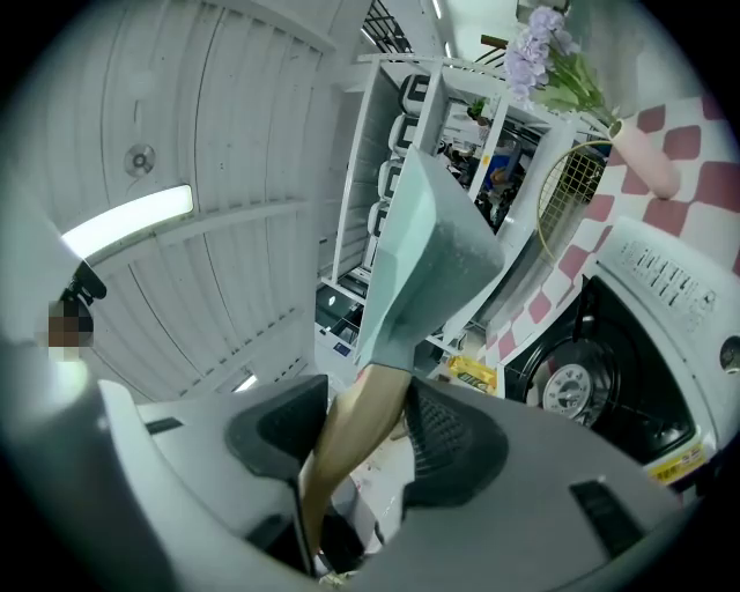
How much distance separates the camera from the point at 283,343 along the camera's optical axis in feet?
10.651

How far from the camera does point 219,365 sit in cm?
196.5

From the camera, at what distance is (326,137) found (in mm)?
1599

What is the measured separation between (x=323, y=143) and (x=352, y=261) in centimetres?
146.7

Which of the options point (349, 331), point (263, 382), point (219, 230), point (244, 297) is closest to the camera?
point (219, 230)

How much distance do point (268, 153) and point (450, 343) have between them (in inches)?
110.80

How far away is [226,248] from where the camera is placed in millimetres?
1507

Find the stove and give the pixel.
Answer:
(601, 383)

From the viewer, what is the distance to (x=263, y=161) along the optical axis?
4.540 ft

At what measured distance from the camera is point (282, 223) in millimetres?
2035

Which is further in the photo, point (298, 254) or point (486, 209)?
point (298, 254)

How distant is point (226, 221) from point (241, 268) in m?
0.694

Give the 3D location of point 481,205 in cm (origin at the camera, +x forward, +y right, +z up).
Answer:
(187.3, 146.0, 112.7)

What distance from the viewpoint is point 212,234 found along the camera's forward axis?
1303mm

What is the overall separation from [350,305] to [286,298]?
386.5 cm

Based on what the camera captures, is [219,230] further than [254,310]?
No

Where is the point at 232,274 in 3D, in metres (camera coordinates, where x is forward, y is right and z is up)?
(1.719, -1.553, 0.212)

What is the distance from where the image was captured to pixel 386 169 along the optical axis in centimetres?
112.5
